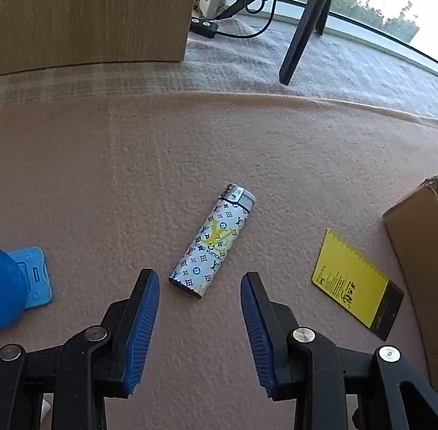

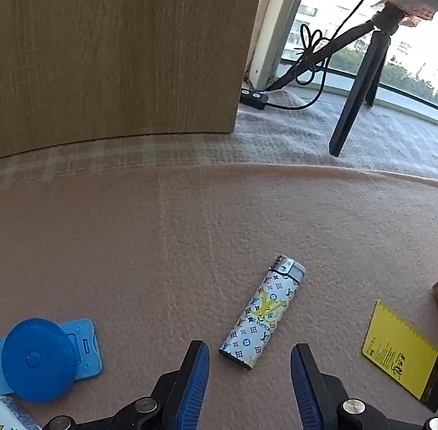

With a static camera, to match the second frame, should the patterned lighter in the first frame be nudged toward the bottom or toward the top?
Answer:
Toward the bottom
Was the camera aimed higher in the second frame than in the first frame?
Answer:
Yes
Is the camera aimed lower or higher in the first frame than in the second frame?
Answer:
Lower
